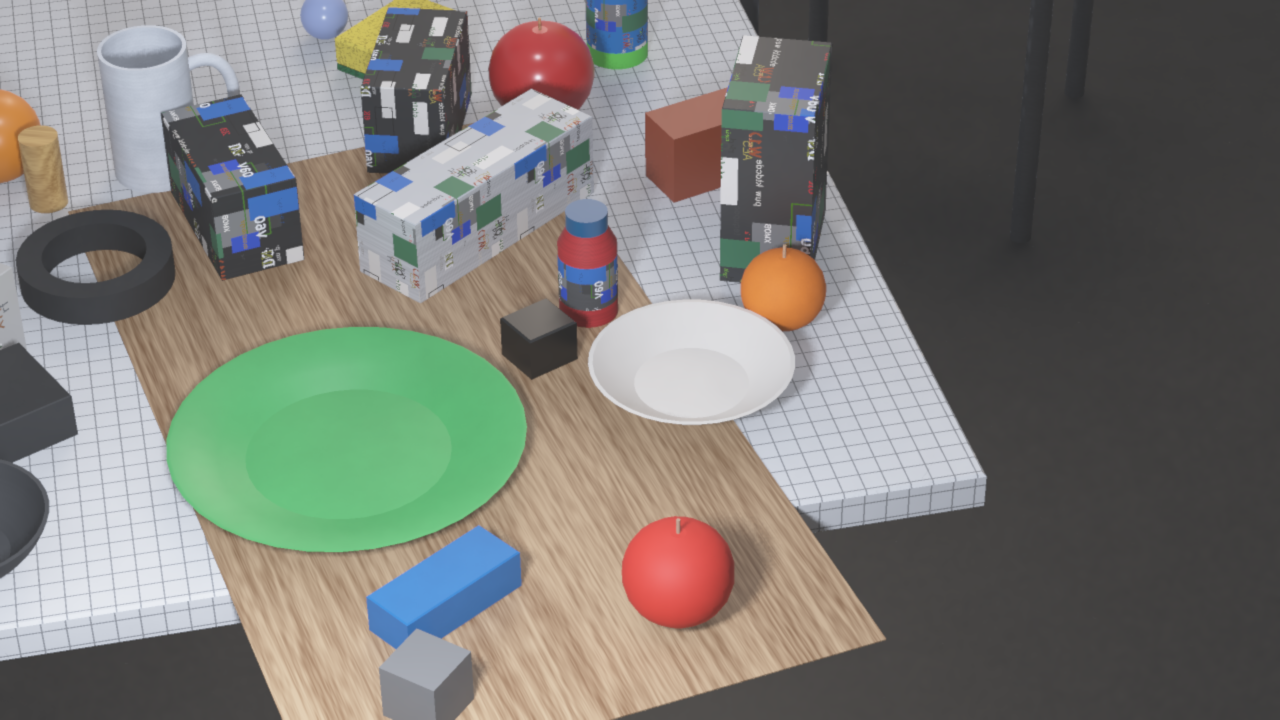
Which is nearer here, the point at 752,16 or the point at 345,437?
the point at 345,437

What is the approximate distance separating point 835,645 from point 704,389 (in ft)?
0.870

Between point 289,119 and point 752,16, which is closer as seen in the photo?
point 289,119

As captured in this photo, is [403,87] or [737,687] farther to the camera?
[737,687]

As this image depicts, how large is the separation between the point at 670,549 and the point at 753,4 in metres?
1.941

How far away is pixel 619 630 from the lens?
5.552ft

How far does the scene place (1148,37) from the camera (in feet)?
13.154

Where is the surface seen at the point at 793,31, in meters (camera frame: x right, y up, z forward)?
(0.228, 0.487, 4.032)

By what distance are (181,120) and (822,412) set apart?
1.780 feet

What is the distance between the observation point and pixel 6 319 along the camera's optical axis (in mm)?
1892

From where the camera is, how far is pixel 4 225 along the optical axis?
80.98 inches

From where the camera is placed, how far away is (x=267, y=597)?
1.719 metres

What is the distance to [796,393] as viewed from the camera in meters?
1.884

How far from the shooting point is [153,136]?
81.08 inches

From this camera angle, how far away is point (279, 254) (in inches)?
78.85

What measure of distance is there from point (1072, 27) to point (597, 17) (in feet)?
5.715

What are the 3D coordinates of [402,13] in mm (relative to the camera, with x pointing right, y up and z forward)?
(-188, 274, 2149)
